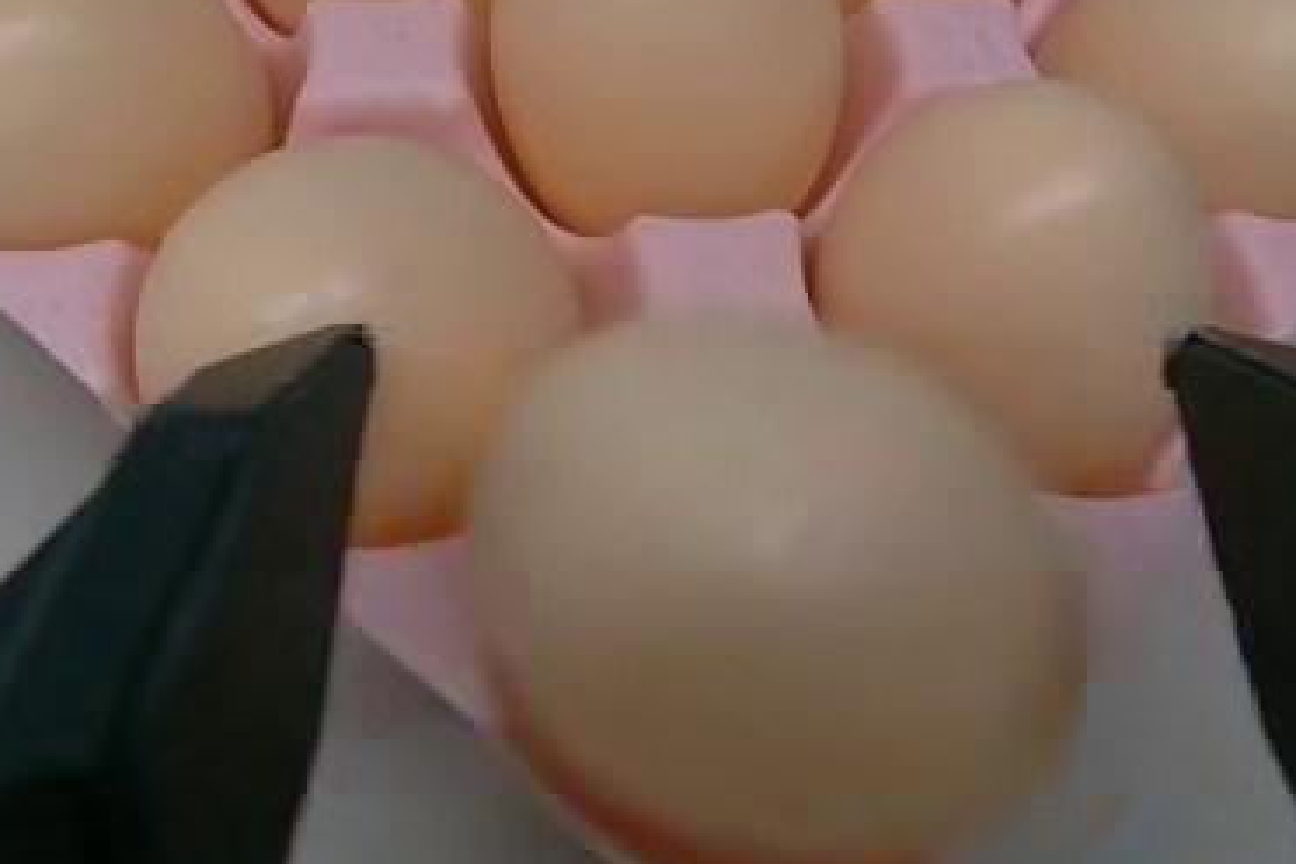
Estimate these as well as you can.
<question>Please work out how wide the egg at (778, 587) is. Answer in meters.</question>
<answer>0.05 m.</answer>
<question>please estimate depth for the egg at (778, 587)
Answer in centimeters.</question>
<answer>9 cm.</answer>
